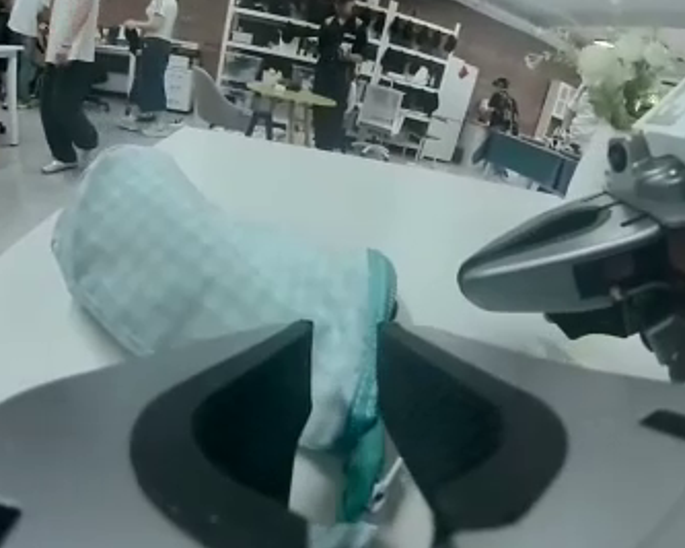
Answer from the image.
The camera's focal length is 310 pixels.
Question: Which object, the point at (103, 17) or the point at (490, 38), has more distance to the camera?
Answer: point at (490, 38)

Question: Find the depth of the point at (482, 190). (in meters) Just the number.
Answer: 0.51

Question: Tell me how far it is between the point at (297, 180) and the point at (194, 25). (in meters) Just the number.
Answer: 4.43

Question: I want to know how far the point at (297, 180) is from the camera. (in meters) Just the number.
Answer: 0.37

Question: Give me the depth of the point at (212, 114). (in meters) Just the number.
Answer: 1.35

Question: What depth does the camera see the point at (110, 31) at? (in meters) Just the number.
Answer: 2.67

Question: Compute the depth of the point at (194, 25) in camera coordinates. (in meters) Just the number.
Answer: 2.95

Question: From the point at (212, 114), how far is the point at (490, 38)? (in meters) Just the number.
Answer: 4.58

